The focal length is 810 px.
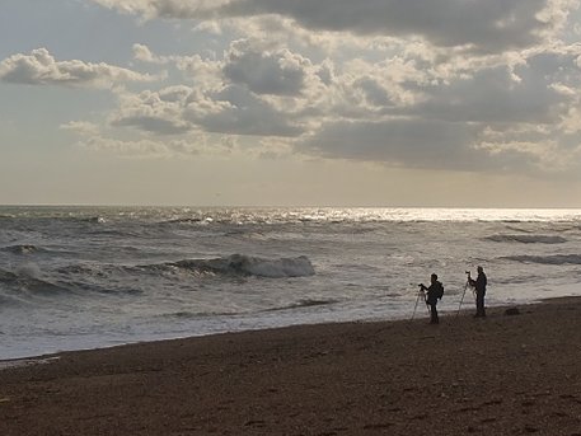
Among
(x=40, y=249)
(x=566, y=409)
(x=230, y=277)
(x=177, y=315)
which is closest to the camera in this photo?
(x=566, y=409)

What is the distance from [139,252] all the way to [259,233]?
1123 inches

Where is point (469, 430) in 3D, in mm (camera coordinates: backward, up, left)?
(-9596, -2413, -2016)

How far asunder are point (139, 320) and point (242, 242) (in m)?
37.1

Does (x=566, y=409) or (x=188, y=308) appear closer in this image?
(x=566, y=409)

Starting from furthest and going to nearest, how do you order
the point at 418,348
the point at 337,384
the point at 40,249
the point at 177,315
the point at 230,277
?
1. the point at 40,249
2. the point at 230,277
3. the point at 177,315
4. the point at 418,348
5. the point at 337,384

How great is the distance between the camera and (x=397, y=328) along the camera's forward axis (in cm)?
2012

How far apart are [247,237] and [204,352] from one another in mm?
51452

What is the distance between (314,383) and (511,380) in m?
3.01

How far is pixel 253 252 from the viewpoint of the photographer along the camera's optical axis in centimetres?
5263

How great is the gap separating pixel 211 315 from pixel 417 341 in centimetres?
1004

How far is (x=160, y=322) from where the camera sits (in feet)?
80.1

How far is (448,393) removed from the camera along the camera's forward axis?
11741 millimetres

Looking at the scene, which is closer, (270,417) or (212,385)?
(270,417)

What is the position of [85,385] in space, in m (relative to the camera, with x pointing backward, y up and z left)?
(-13.89, -2.89, 3.55)

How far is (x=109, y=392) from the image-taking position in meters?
13.3

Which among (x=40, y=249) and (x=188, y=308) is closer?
(x=188, y=308)

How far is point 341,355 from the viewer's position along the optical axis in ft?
53.0

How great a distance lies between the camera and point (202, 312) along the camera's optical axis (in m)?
27.0

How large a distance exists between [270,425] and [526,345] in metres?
7.30

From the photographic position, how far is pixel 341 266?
147 ft

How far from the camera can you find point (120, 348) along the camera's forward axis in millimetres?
18777

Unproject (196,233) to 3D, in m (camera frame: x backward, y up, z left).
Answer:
(-73.82, -1.42, 8.78)
